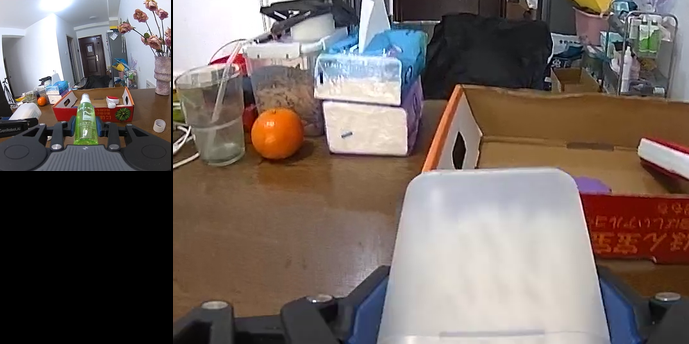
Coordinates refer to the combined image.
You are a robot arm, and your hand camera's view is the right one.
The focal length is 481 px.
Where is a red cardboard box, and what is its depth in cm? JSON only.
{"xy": [659, 237], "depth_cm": 36.9}
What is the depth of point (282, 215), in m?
0.429
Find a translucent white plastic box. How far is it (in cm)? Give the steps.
Location: (492, 263)
Edges: (385, 294), (602, 295)
Span in the image = √((602 - 385)² + (295 - 294)²) = 217 px
Physical span ≈ 5.0 cm
Distance = focal length · physical span / span in the image = 481 · 5.0 / 217 = 11.1 cm
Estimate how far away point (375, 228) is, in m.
0.421
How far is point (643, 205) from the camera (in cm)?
35.3
